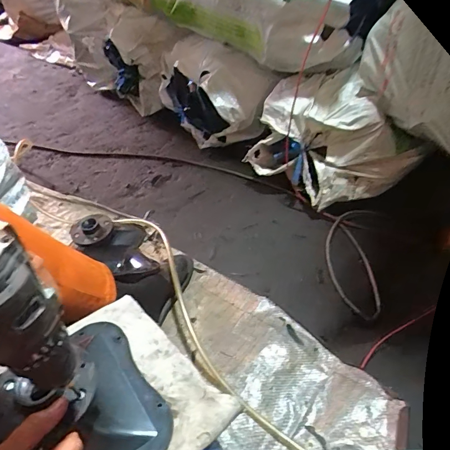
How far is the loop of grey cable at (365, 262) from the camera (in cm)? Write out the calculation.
Edge pixels: (360, 210), (364, 320)
Real span ≈ 24.3 cm
Span in the image = √((364 − 360)² + (320 − 210)²) = 110 px
Focal length ≈ 390 px
Depth = focal length × real span ÷ span in the image = 390 × 24.3 ÷ 110 = 86.2 cm
